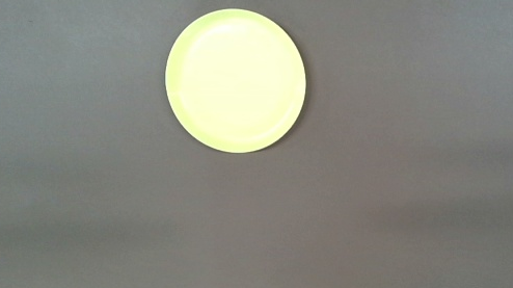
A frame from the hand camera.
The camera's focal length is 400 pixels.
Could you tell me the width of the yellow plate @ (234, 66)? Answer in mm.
184

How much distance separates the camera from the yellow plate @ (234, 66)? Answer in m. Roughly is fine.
0.54

